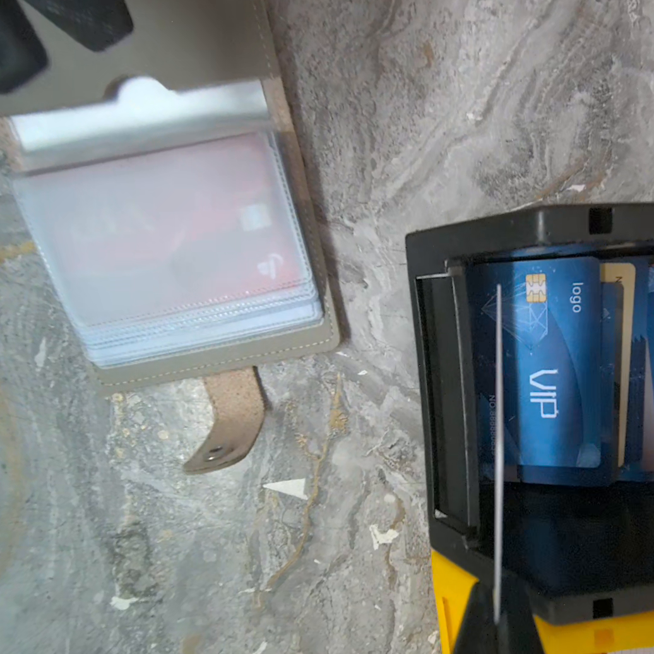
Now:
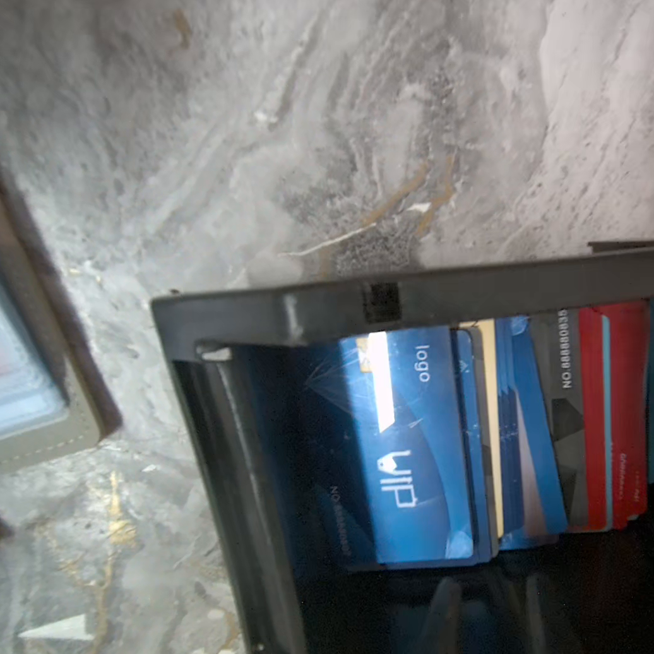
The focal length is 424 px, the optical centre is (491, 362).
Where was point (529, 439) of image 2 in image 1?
[653, 383]
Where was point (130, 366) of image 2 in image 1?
[362, 294]
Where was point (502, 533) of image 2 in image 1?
[622, 464]
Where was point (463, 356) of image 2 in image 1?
[606, 305]
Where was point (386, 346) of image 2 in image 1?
[548, 282]
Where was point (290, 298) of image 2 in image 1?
[540, 214]
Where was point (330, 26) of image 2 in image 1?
[527, 50]
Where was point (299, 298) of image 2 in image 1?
[546, 213]
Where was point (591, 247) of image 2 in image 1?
out of view
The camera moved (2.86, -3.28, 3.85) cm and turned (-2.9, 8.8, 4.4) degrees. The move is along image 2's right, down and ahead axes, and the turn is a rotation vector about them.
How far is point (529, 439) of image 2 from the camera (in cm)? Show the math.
Same point in image 1: (653, 383)
Lens distortion: small
With the camera's turn undone = (653, 383) rotated by (2.9, -8.8, -4.4) degrees = (582, 352)
Parallax in y = 352 - 439 = -87 px
Pixels from centre = 352 - 362 = -10 px
Depth = (focal length * move down - pixels from centre * move ahead) / parallax = (424 * (-3.28) - (-10) * 3.85) / (-87) = (-1390.72 - (-38.5)) / (-87) = -1352.22 / (-87) = 15.5 cm
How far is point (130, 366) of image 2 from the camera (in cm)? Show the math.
Same point in image 1: (362, 294)
Lens distortion: small
With the camera's turn undone = (362, 294) rotated by (2.9, -8.8, -4.4) degrees = (279, 280)
Parallax in x = 279 - 130 = 149 px
Pixels from centre = 279 - 491 = -212 px
Depth = (focal length * move right - pixels from centre * move ahead) / parallax = (424 * 2.86 - (-212) * 3.85) / 149 = (1212.64 - (-816.2)) / 149 = 2028.84 / 149 = 13.6 cm
